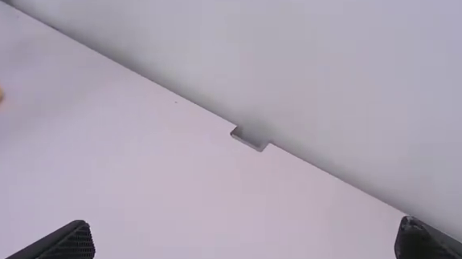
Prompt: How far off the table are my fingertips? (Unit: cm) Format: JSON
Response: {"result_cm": 28.1}

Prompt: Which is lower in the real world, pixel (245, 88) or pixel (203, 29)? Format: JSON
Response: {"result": "pixel (245, 88)"}

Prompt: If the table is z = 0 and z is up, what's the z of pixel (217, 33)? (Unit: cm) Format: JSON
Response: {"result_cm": 13.9}

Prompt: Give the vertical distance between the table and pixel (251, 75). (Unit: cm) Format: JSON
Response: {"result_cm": 9.2}

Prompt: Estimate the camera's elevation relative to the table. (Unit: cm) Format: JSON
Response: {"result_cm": 36.7}

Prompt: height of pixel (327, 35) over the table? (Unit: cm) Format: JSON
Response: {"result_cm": 20.2}

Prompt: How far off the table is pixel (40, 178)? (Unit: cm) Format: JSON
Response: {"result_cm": 0.0}

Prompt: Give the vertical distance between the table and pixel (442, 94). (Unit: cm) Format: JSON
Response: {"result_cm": 18.6}

